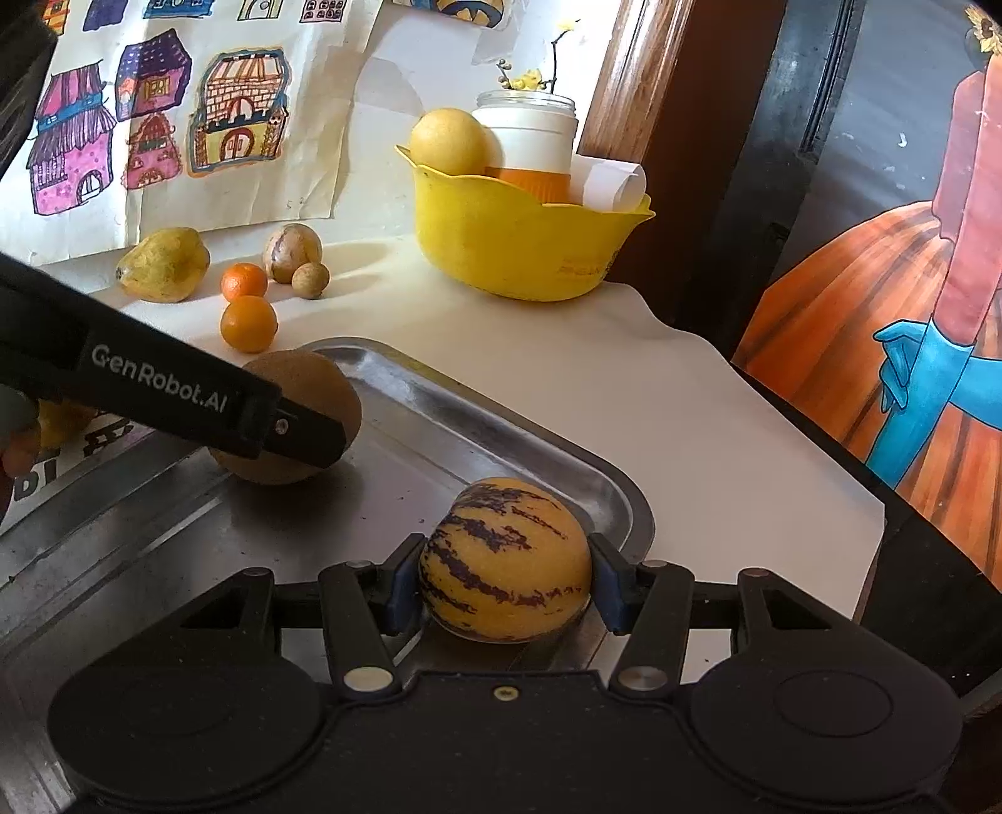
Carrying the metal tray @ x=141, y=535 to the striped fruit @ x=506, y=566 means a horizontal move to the right in the frame.
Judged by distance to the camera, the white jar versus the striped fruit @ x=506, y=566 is farther.
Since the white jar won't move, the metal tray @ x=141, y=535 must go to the right in the image to meet it.
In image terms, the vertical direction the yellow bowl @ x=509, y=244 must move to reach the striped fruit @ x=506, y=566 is down.
